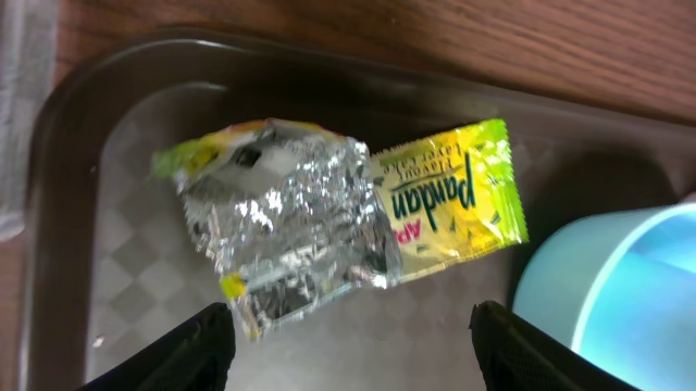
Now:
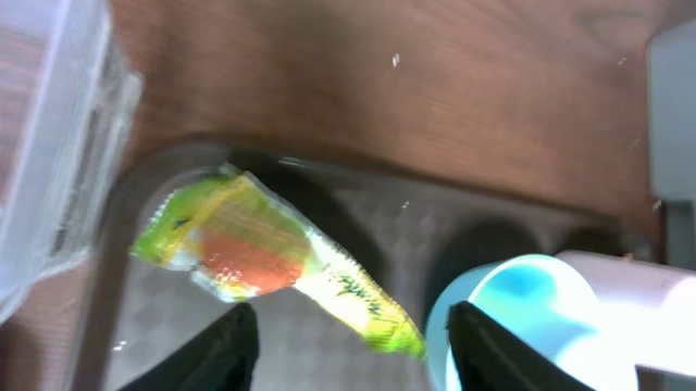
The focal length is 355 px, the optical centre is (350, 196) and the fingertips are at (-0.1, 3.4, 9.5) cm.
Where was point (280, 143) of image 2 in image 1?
[305, 38]
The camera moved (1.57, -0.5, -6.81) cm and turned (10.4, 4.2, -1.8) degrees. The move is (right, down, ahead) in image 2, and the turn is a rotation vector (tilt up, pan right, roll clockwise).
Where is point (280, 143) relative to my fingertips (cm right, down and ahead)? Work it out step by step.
In image 1: (305, 38)
Lens distortion: small
Without the rotation = (305, 38) rotated by (-10.4, -4.2, 1.8) degrees = (286, 107)
Shift in y = 107 - 143 = -36 px
Pixels from centre = 107 - 196 = -89 px
Depth = (focal length × move down - pixels from centre × move ahead) / shift = (355 × (-0.5) - (-89) × (-6.81)) / (-36) = (-177.5 - 606.09) / (-36) = -783.59 / (-36) = 21.8 cm
Right of the camera = (x - centre x) × depth / focal length = (280 - 350) × 21.8 / 355 = -4.3 cm
Down from the camera = (y - centre y) × depth / focal length = (143 - 196) × 21.8 / 355 = -3.3 cm
Offset = (right, down, depth) - fingertips = (-4.3, -3.3, 21.8) - (-0.1, 3.4, 9.5) = (-4.2, -6.7, 12.3) cm
Between the fingers? no
